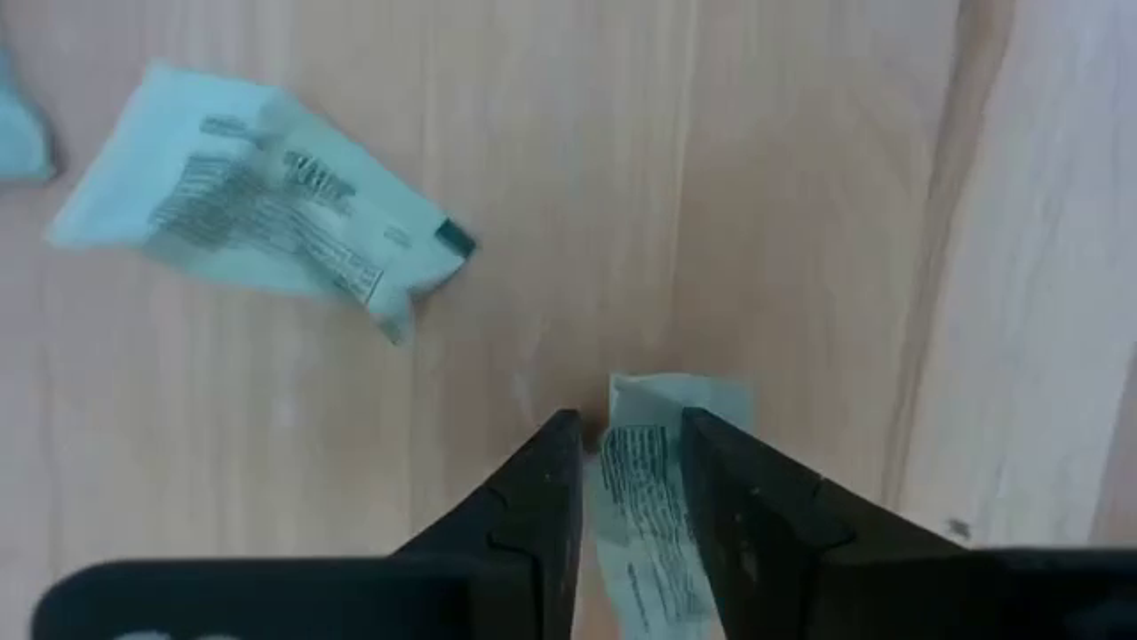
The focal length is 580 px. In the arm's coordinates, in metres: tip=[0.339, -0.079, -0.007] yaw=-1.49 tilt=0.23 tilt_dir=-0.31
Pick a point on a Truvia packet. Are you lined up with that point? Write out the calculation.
Truvia packet: at (231, 185)
Going straight down, the gripper lands at: (626, 426)
Error right in the image ~ -0.067 m
Error up in the image ~ 0.045 m
Image right, in the arm's axes = (cos(yaw), sin(yaw)) = (cos(-1.49), sin(-1.49)) = (0.081, -0.997)
Image up, in the arm's axes = (-sin(yaw), cos(yaw)) = (0.997, 0.081)
Move = error right * image right + error up * image up = -0.067 * (0.081, -0.997) + 0.045 * (0.997, 0.081) = (0.039, 0.070) m
Goal = tip + move = (0.339, -0.079) + (0.039, 0.070) = (0.378, -0.009) m
Distance to move = sqrt(0.039**2 + 0.070**2) = 0.080 m
Lined up (within 0.02 m)? 0.080 >= 0.02, so no
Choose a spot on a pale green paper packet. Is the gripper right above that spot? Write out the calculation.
Pale green paper packet: at (658, 585)
Going straight down, the gripper lands at: (626, 426)
Error right in the image ~ 0.005 m
Error up in the image ~ -0.027 m
Image right, in the arm's axes = (cos(yaw), sin(yaw)) = (cos(-1.49), sin(-1.49)) = (0.081, -0.997)
Image up, in the arm's axes = (-sin(yaw), cos(yaw)) = (0.997, 0.081)
Move = error right * image right + error up * image up = 0.005 * (0.081, -0.997) + (-0.027) * (0.997, 0.081) = (-0.027, -0.007) m
Goal = tip + move = (0.339, -0.079) + (-0.027, -0.007) = (0.312, -0.086) m
Distance to move = sqrt((-0.027)**2 + (-0.007)**2) = 0.028 m
Lined up (within 0.02 m)? 0.028 >= 0.02, so no
